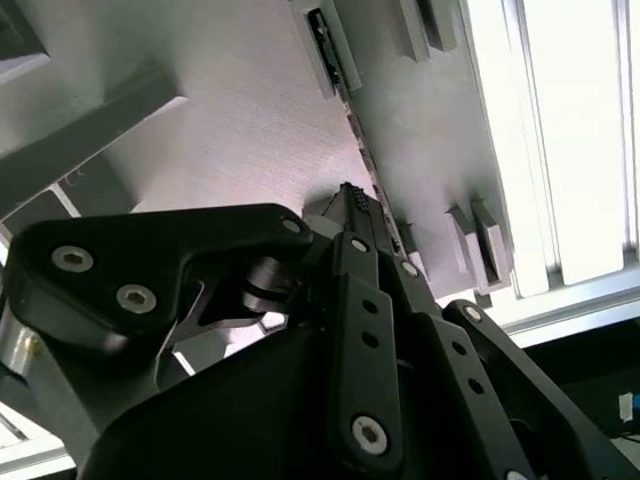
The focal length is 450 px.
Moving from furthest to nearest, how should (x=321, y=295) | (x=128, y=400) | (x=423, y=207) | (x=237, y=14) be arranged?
(x=423, y=207)
(x=237, y=14)
(x=321, y=295)
(x=128, y=400)

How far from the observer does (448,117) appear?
0.195 meters

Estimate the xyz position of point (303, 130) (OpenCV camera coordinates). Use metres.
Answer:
(-0.007, -0.048, 0.198)

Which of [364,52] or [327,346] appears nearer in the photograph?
[327,346]

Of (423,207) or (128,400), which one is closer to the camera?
(128,400)

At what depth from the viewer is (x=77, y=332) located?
71mm

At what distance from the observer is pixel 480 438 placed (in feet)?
0.239

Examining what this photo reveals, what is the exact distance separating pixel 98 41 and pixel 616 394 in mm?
1153

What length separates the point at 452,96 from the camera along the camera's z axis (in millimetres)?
191

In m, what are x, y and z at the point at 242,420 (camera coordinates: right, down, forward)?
(-0.011, 0.027, 0.067)

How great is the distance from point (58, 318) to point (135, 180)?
15.0cm

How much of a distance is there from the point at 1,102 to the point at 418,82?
0.581ft

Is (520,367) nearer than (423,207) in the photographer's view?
Yes

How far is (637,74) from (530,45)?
4.9cm

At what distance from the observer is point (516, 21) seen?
0.592ft

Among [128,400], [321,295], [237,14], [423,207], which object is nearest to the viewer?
[128,400]

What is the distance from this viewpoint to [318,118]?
7.69 inches

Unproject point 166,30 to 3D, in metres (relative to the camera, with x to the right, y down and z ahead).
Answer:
(-0.061, -0.083, 0.179)

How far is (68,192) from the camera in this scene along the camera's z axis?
6.77 inches

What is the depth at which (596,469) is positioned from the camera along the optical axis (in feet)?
0.269

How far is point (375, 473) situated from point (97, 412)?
0.139ft

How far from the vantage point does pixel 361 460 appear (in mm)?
61
